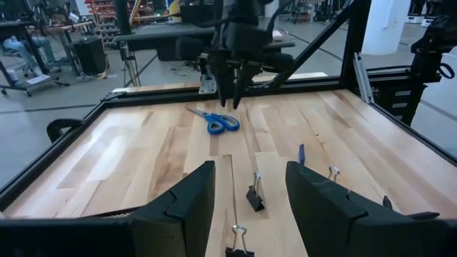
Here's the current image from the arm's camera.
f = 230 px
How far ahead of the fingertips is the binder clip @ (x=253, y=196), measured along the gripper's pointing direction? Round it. 19 centimetres
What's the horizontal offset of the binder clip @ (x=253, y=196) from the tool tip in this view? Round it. Right by 2 centimetres
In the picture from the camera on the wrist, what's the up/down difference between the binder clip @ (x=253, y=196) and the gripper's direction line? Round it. Down by 15 centimetres
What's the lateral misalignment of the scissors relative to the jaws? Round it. Left by 3 centimetres
